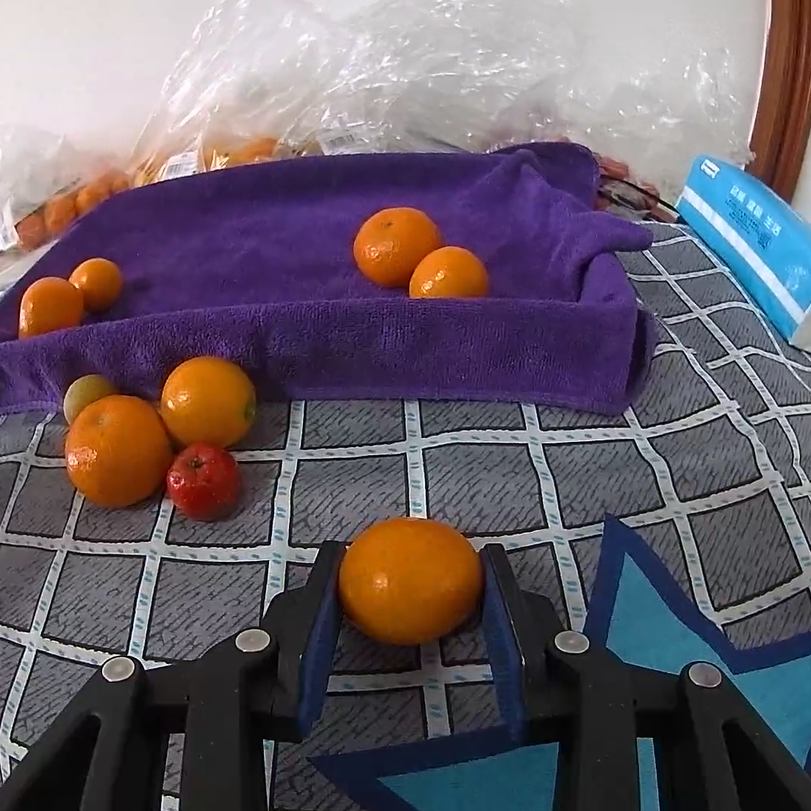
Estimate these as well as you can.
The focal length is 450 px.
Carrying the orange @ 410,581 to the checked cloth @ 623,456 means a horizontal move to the right in the frame.
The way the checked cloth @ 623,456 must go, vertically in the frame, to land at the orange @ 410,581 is down.
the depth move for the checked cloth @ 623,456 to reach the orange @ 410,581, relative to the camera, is closer
